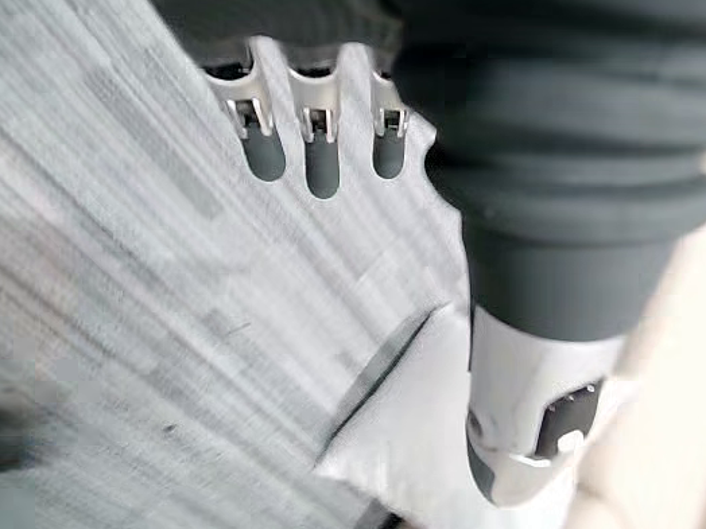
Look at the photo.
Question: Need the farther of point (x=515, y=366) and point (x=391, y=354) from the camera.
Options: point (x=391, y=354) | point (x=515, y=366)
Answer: point (x=391, y=354)

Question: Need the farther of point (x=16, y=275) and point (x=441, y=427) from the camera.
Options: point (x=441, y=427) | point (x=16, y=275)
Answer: point (x=441, y=427)

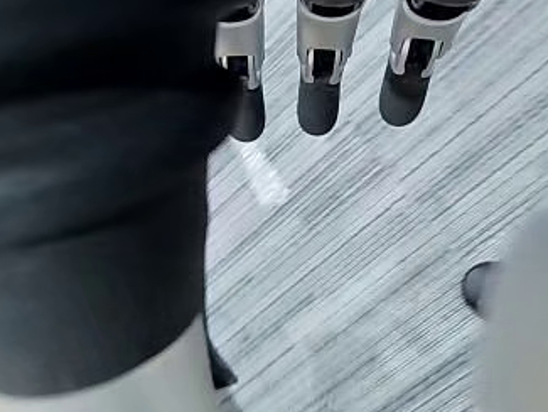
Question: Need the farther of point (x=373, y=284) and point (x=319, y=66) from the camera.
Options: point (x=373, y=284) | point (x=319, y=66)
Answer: point (x=373, y=284)

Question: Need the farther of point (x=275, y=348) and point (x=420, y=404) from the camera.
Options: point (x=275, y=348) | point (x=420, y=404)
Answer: point (x=275, y=348)

